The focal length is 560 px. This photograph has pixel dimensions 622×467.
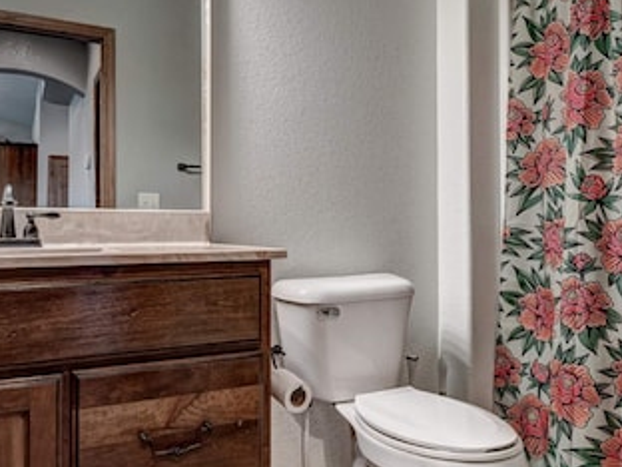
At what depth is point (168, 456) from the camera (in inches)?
44.9

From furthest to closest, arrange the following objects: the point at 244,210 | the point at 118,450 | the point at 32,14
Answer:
the point at 244,210 > the point at 32,14 > the point at 118,450

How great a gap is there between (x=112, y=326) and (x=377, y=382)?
0.95m

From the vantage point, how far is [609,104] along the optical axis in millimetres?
1807

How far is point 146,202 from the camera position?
64.3 inches

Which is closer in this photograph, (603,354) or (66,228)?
(66,228)

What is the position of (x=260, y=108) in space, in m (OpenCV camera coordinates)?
(-0.17, -0.41, 1.82)

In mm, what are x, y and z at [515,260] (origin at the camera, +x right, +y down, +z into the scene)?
(744, 97, 2088)

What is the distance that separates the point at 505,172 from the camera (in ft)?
6.99

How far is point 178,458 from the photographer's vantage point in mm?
1151

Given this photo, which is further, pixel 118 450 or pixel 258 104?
pixel 258 104

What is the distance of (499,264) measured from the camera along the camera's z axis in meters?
2.17

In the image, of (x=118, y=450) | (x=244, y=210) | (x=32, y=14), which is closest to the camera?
(x=118, y=450)

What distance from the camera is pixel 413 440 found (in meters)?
1.37

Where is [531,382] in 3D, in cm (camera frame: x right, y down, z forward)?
(77, 52, 202)

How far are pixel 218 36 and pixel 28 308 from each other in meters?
1.08

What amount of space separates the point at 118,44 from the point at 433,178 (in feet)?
4.06

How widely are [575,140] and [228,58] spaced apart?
114 cm

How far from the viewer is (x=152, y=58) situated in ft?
5.42

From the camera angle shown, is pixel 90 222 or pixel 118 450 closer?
pixel 118 450

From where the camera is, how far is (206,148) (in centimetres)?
171

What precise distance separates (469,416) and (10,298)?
3.80 ft

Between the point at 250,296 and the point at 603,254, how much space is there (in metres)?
1.19
